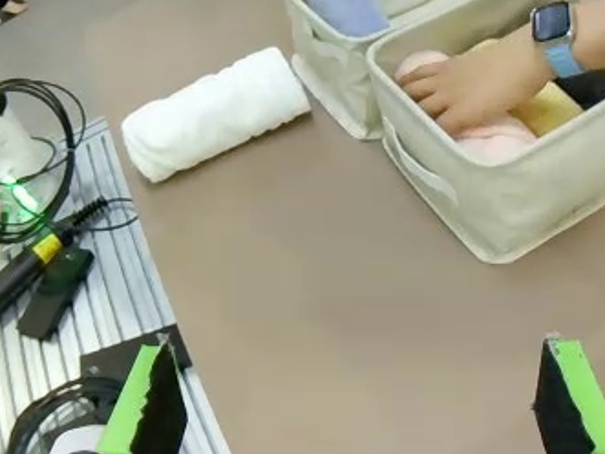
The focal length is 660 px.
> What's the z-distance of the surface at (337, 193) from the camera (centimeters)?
70.3 cm
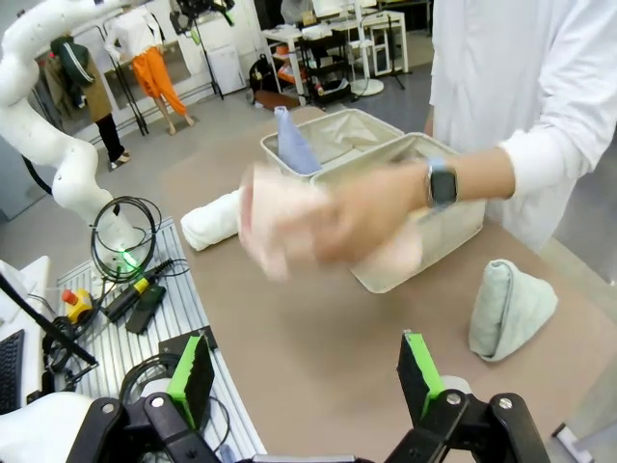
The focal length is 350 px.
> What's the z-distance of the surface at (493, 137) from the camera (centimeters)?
60.7 cm
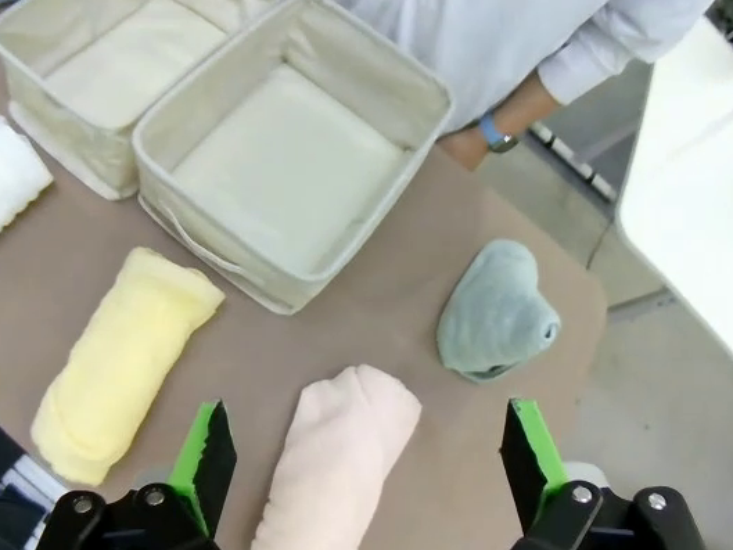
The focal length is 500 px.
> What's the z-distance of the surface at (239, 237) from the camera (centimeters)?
40.0 cm
